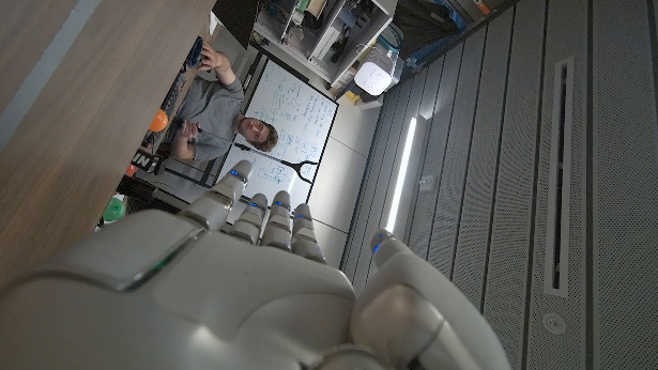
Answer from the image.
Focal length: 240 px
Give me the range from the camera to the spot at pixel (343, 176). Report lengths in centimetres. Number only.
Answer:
267
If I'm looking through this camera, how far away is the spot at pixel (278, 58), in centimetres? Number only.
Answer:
242
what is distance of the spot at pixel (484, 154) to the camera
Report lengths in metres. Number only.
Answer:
1.58
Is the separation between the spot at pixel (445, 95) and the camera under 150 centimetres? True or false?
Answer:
false
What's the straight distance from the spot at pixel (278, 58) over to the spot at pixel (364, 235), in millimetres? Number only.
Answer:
1866
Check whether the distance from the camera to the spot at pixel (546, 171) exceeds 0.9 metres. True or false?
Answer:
true
